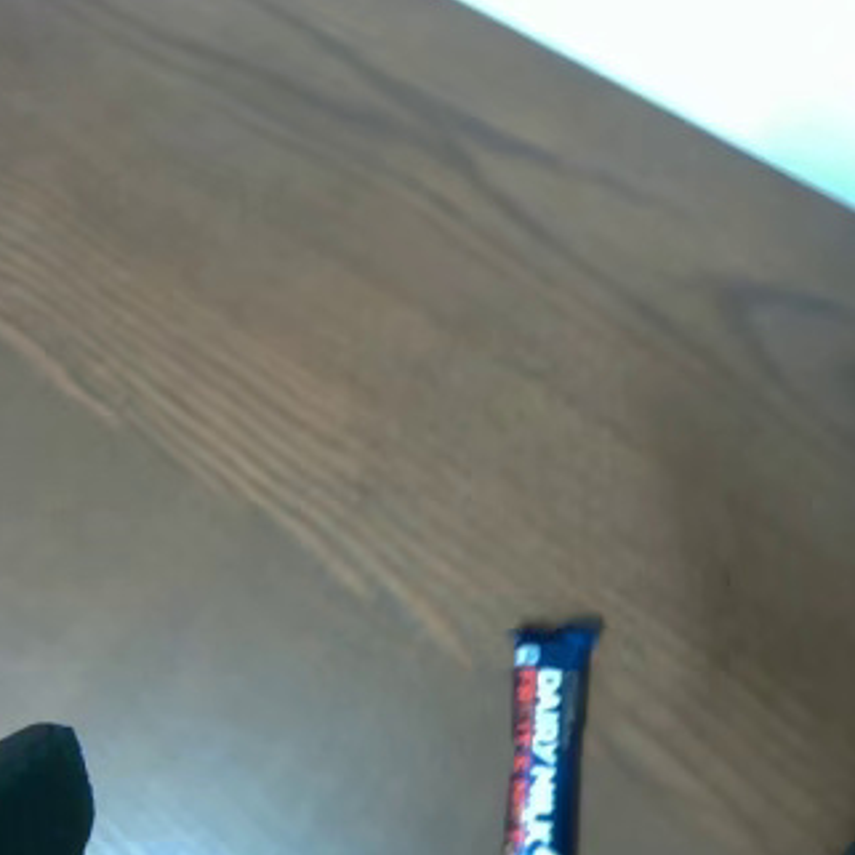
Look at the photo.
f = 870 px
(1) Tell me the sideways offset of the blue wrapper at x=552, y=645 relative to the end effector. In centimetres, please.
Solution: 3.4 cm to the right.
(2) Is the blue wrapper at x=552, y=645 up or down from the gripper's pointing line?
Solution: Down.
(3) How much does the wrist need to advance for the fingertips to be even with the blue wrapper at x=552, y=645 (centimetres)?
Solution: 25.0 cm.
